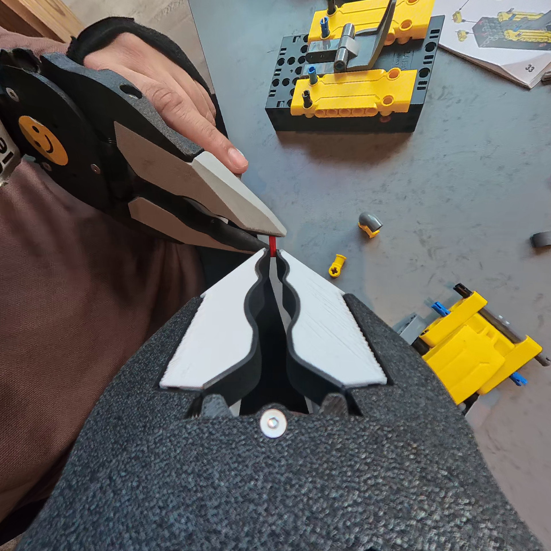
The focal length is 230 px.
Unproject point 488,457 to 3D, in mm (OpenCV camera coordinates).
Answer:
(120, 102, 130)

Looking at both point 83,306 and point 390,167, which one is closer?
point 390,167

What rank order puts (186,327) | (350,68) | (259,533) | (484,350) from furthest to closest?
(350,68)
(484,350)
(186,327)
(259,533)

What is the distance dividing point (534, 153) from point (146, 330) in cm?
31.8

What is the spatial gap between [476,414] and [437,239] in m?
0.100

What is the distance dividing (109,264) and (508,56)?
33.0 centimetres

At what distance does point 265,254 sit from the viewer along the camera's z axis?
0.128 metres

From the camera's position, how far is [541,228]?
5.23 inches

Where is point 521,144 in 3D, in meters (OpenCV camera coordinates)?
(0.149, -0.079, 0.140)

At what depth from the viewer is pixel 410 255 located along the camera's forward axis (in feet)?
0.503

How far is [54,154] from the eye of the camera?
13.5 centimetres

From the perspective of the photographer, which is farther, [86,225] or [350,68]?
[86,225]

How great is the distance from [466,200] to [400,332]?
0.094 metres

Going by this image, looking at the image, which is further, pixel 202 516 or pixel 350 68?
pixel 350 68

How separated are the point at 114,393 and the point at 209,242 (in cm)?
10.7

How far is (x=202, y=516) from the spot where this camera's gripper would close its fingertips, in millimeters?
127

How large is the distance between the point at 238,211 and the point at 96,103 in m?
0.080

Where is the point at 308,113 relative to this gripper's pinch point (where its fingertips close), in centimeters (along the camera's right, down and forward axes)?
(2.2, -9.5, 0.3)

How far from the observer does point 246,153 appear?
0.202 meters

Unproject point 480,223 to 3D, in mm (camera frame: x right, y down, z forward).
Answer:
(127, -32, 142)

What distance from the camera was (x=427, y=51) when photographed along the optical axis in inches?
5.67

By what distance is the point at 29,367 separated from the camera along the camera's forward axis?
162mm

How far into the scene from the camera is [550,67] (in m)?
0.139

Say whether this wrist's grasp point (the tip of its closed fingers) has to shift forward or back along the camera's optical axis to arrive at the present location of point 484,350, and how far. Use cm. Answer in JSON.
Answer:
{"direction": "back", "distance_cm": 3.3}

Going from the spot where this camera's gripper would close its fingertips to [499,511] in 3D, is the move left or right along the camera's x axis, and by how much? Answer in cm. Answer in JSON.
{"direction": "right", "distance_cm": 4.2}

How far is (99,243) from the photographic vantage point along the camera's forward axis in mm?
211

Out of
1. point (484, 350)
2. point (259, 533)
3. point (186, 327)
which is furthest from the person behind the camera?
point (484, 350)
